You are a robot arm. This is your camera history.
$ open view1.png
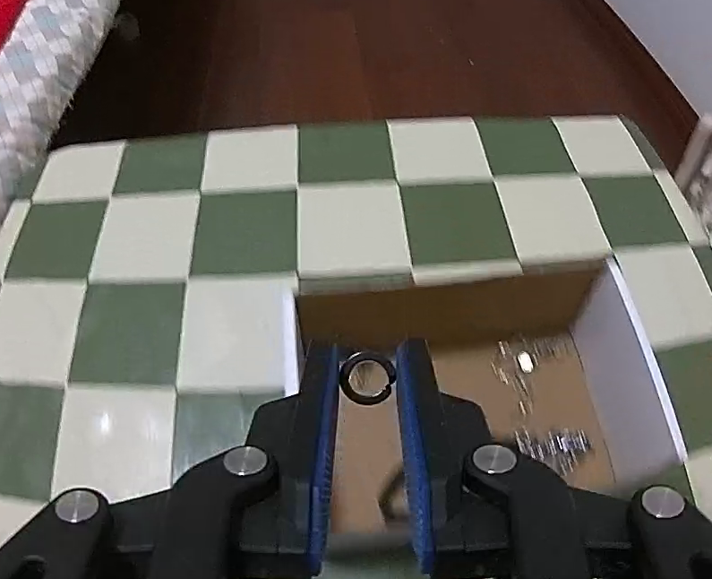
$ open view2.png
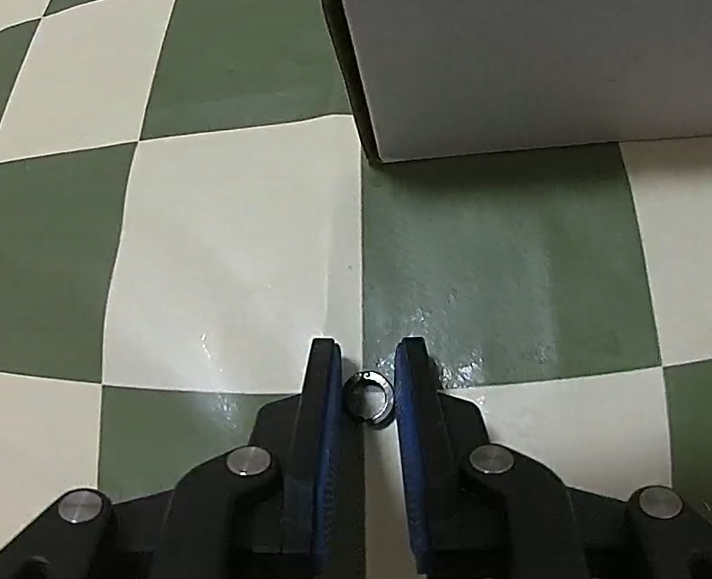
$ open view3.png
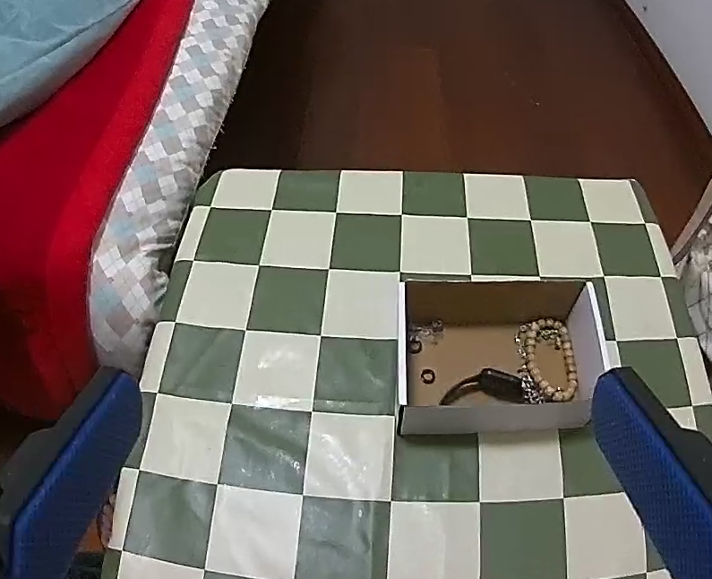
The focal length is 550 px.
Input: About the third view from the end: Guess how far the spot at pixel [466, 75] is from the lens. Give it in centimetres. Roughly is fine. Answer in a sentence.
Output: It's roughly 121 cm from the lens.
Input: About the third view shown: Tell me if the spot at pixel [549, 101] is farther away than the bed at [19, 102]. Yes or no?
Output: yes
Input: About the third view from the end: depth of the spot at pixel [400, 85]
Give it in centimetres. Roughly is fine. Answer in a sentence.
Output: That's 118 cm.
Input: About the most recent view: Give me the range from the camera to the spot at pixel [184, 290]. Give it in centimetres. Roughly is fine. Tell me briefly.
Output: Roughly 57 cm from the viewpoint.
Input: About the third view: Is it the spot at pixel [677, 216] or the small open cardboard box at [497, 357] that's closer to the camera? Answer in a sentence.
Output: That would be the small open cardboard box at [497, 357].
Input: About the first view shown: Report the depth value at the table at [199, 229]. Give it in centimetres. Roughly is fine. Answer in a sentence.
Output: It's roughly 38 cm from the lens.
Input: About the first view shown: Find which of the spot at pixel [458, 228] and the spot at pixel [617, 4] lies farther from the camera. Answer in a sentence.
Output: My answer is the spot at pixel [617, 4].
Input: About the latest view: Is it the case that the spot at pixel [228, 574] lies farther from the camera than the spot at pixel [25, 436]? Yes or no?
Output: no
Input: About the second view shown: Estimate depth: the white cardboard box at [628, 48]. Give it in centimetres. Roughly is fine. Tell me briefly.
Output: 10 cm from the camera.
